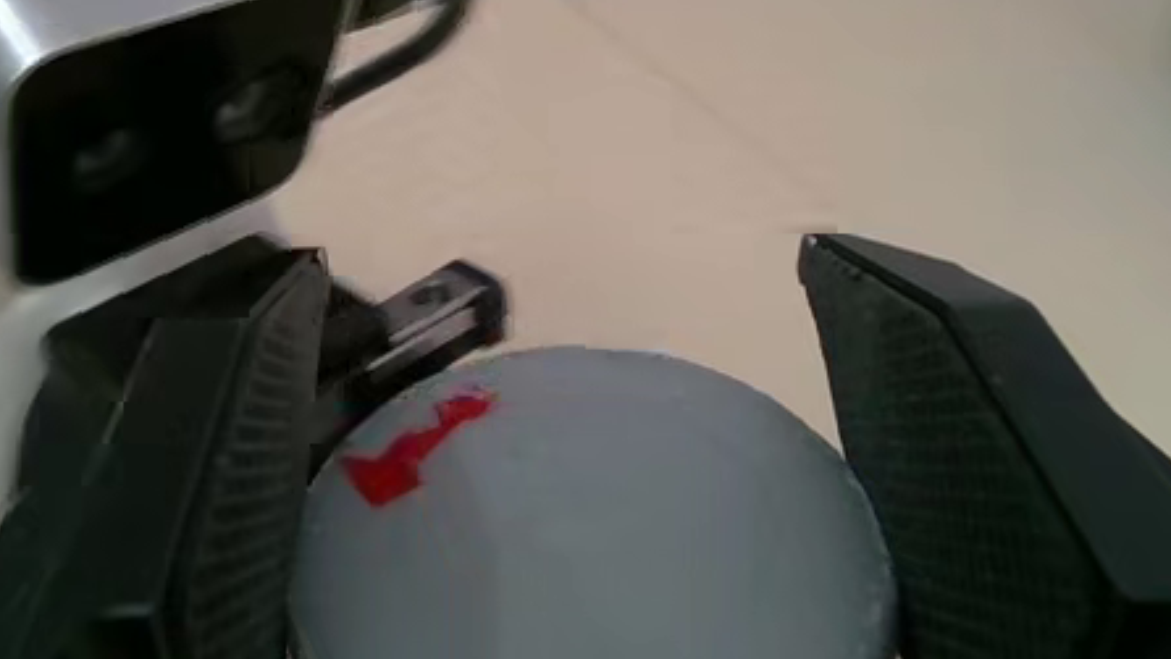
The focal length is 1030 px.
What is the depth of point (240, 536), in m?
0.07
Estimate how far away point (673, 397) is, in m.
0.09
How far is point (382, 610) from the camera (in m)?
0.08
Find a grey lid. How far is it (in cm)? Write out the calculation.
Location: (584, 573)
Edges: (292, 584), (894, 584)
Apparent size = 894 − 292 = 602 px
Physical size ≈ 4.7 cm
Depth = focal length × physical size ÷ apparent size = 1030 × 4.7 ÷ 602 = 8.0 cm
